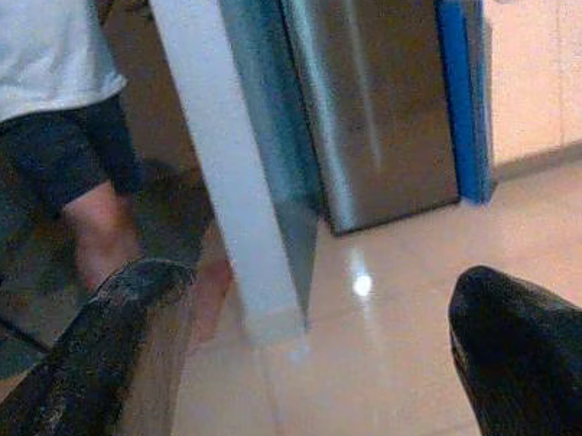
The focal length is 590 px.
If you stretched a string from the person at (28, 49) straight to point (111, 380), how long would it be in inches? Round it.
Answer:
49
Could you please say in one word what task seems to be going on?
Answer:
Moving
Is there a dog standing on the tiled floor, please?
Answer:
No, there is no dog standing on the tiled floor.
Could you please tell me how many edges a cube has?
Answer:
Twelve edges
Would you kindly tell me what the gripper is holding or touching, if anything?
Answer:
Nothing, it appears empty
Can you tell if point (107, 74) is closer to the camera than point (459, 288)? Answer yes or no.
Answer:
No
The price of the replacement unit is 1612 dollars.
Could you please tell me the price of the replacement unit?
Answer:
The replacement unit costs 1612 dollars.
